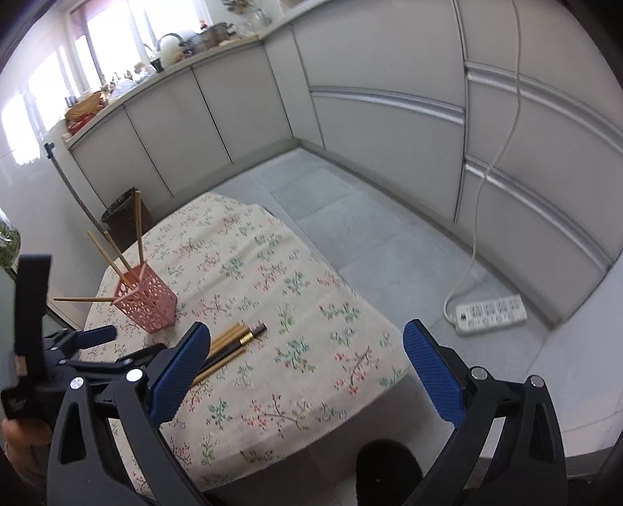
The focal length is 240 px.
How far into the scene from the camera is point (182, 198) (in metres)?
1.27

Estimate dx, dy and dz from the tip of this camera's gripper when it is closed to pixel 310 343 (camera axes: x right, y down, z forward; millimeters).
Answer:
(3, 73, 163)

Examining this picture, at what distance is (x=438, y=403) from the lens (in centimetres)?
6.8

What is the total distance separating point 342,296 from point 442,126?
18.58 inches

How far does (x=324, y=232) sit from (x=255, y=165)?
2.699 ft

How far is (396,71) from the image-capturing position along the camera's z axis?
1.469 feet

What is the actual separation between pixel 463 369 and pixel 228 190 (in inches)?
53.46

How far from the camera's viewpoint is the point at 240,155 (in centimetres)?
129.5

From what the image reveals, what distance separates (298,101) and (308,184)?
0.46 metres

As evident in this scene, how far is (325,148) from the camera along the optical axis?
109.5 cm

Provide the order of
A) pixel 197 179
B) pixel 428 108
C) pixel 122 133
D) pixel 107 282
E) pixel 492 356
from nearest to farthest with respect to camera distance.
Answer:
pixel 492 356 → pixel 428 108 → pixel 107 282 → pixel 122 133 → pixel 197 179

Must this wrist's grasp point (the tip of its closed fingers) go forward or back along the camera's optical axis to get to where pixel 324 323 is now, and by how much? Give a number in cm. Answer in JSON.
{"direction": "forward", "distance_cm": 17.6}

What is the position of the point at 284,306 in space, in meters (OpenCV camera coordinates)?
(-0.033, 0.071, 0.340)

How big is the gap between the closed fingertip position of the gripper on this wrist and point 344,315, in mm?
187

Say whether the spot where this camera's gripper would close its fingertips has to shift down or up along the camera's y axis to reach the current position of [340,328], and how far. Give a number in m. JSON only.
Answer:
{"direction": "down", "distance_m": 0.054}

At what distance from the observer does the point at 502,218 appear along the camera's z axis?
0.41m

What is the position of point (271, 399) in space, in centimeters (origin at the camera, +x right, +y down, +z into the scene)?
(-4.3, 17.2, 25.2)

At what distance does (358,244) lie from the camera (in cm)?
75.0

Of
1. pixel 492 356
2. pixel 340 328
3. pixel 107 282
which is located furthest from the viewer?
pixel 107 282

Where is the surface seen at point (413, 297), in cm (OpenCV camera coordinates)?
(27.8, 10.5, 58.0)

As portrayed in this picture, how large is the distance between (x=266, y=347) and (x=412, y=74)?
2.146ft

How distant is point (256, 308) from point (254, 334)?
0.141ft

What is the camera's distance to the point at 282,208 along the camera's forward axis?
997 millimetres

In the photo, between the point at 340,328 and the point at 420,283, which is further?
the point at 420,283

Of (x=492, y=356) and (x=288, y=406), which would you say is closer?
(x=288, y=406)

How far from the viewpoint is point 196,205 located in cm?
62.4

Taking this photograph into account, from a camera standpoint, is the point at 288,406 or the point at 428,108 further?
the point at 428,108
